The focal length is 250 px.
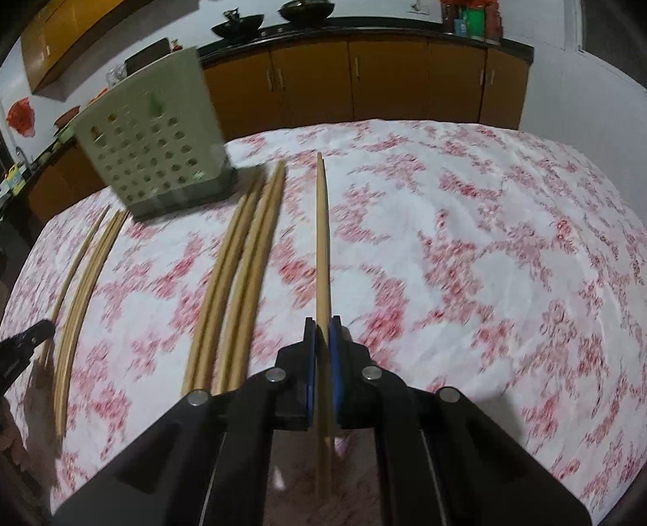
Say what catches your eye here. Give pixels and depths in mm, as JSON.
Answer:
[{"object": "perforated holder", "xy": [153, 156], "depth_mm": 170}]

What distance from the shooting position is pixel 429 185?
204 millimetres

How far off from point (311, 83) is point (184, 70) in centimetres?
120.5

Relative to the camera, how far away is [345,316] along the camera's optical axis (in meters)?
0.14

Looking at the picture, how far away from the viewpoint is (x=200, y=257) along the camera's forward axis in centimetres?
17.8

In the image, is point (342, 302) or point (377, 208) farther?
point (377, 208)

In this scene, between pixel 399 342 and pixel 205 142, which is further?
pixel 205 142

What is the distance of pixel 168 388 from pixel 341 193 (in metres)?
0.19

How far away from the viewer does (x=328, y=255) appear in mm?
165

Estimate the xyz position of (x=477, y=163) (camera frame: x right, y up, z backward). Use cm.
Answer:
(16.9, 10.9, -22.5)

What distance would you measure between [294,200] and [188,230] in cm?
9.8

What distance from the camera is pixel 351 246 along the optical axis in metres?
0.17

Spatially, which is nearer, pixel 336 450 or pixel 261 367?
pixel 336 450

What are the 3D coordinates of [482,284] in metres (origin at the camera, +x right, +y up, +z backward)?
(0.100, -0.014, -0.137)

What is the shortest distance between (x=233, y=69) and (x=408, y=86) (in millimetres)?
916

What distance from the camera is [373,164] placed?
23.0cm

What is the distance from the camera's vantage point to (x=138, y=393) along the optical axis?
0.11m

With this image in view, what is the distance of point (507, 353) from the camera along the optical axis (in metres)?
0.11
